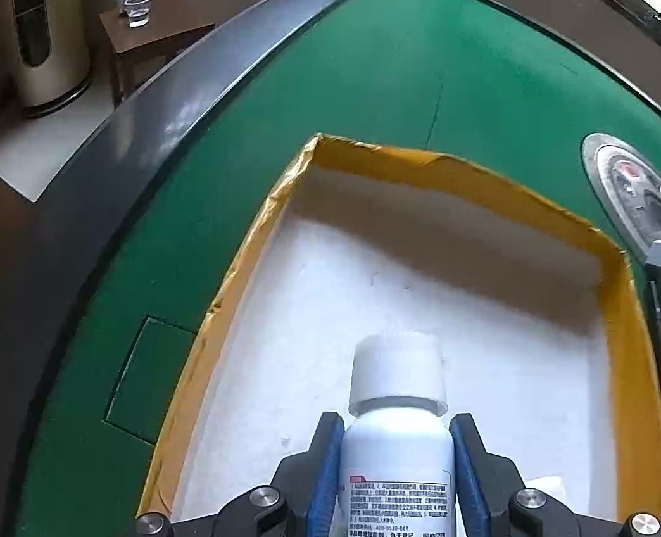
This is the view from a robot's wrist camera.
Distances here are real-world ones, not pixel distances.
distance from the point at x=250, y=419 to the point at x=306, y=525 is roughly 74 mm
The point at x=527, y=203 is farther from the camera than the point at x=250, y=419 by 43 mm.
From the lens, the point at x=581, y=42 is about 943 mm away.
